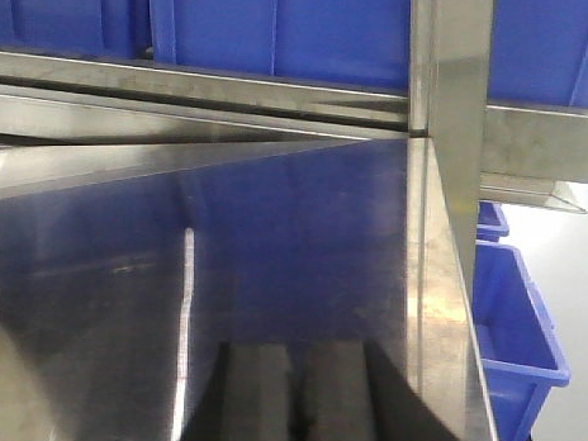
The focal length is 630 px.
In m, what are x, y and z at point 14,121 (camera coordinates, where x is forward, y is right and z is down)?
(0.572, -0.254, -0.091)

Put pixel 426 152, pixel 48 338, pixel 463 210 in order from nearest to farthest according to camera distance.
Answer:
pixel 48 338 < pixel 426 152 < pixel 463 210

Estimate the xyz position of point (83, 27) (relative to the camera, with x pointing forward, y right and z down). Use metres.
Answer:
(0.651, -0.219, -0.201)

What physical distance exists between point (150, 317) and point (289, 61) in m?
0.335

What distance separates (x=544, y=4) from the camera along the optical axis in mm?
532

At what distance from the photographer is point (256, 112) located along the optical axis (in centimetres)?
58.1

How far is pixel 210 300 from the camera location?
33.8 centimetres

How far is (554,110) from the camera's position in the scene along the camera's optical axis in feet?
1.816

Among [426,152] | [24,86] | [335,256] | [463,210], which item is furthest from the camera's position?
[24,86]

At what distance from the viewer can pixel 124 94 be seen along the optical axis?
58.9 cm

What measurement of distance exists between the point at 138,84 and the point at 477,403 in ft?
1.445

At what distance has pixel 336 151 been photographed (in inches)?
20.24

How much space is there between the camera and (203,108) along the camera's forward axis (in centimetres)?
58.5

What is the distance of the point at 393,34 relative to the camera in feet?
1.837

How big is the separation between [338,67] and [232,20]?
0.351ft

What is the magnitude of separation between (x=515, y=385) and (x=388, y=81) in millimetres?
469

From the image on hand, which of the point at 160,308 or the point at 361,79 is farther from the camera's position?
the point at 361,79

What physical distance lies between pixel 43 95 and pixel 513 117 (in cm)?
42.3

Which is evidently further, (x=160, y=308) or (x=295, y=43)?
(x=295, y=43)

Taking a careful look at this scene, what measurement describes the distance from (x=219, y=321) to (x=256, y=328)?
2.1cm

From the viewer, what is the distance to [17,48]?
23.35 inches

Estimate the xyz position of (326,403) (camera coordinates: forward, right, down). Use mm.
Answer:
(94, 5, 28)
